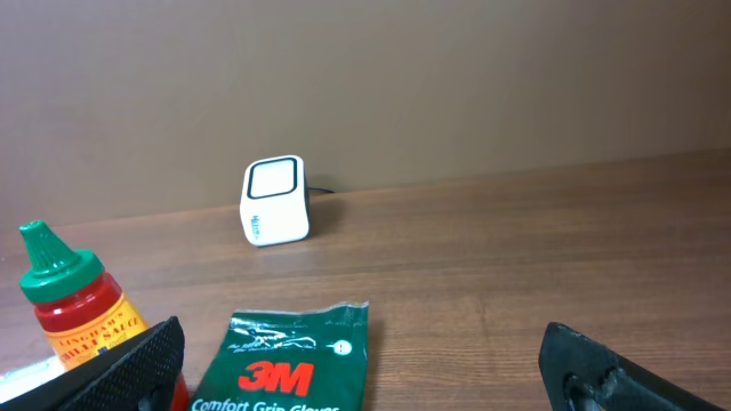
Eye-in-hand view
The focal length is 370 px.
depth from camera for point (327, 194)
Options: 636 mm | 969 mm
636 mm
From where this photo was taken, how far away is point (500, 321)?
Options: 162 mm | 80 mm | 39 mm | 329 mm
329 mm
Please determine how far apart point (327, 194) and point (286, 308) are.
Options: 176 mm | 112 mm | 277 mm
277 mm
